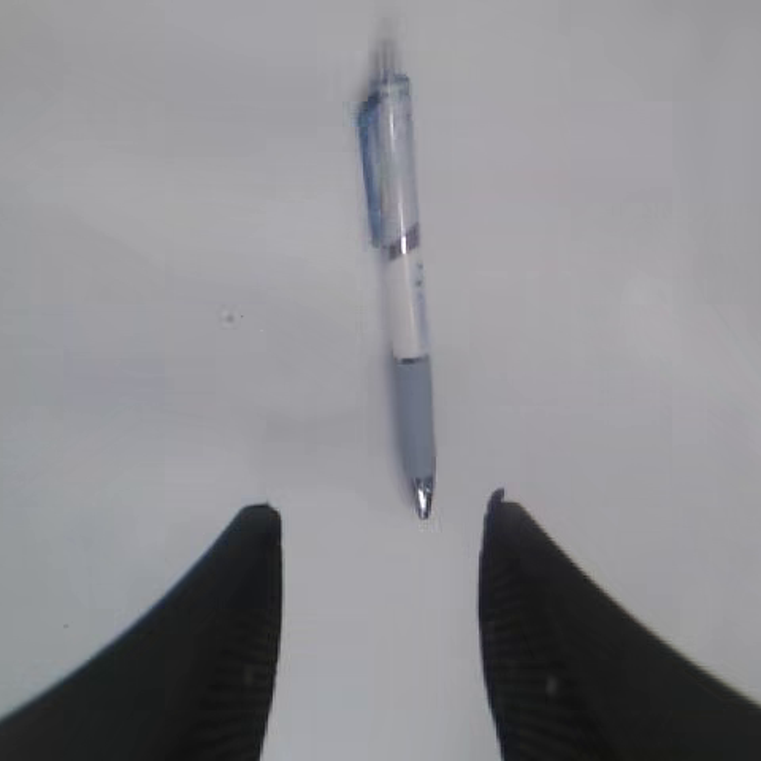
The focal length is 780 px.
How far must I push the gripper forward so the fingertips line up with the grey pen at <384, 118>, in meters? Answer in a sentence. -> The approach-axis offset between the TCP and the grey pen at <384, 118> is 0.138 m.
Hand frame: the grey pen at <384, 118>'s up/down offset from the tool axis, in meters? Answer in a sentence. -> The up/down offset of the grey pen at <384, 118> from the tool axis, in the gripper frame, is 0.055 m up.
